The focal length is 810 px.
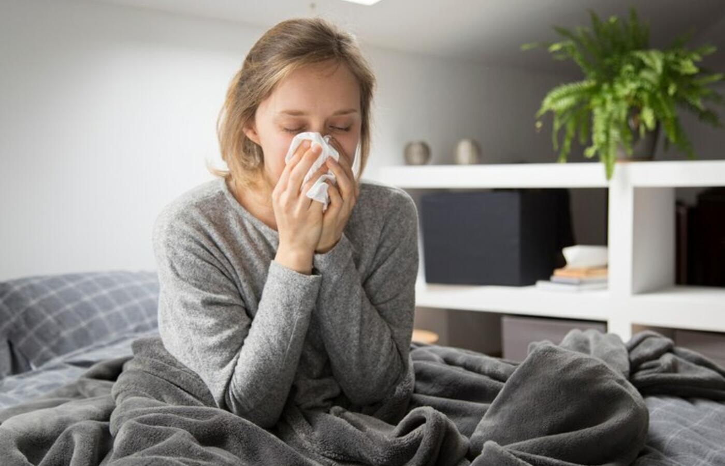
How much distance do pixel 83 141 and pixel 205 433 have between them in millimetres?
1697

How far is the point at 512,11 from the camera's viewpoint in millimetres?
3391

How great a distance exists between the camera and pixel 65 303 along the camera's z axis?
226cm

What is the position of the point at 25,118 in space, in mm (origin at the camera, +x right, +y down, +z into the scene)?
(-1000, -339, 2408)

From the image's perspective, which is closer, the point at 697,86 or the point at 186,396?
the point at 186,396

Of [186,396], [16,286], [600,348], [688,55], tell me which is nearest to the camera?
[186,396]

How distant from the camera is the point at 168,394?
1309 mm

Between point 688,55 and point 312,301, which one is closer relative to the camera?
point 312,301

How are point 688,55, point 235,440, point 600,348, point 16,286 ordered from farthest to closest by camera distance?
point 688,55
point 16,286
point 600,348
point 235,440

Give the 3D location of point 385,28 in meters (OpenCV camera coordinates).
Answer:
(0.09, -0.82, 3.25)

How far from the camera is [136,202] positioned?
2.70 m

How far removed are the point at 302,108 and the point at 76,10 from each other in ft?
5.00

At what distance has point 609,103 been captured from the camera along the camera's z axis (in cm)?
285

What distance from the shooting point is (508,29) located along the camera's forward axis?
357cm

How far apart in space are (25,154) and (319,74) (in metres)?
1.44

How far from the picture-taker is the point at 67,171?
2.51 m

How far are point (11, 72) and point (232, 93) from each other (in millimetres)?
1256

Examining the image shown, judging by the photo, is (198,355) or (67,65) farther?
(67,65)

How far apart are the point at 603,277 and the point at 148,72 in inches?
68.8

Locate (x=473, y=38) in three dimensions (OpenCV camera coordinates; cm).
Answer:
(49, -86, 361)

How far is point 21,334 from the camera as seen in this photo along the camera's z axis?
2.16 m

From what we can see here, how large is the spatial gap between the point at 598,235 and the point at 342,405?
3527 mm

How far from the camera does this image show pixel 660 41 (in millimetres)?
4051
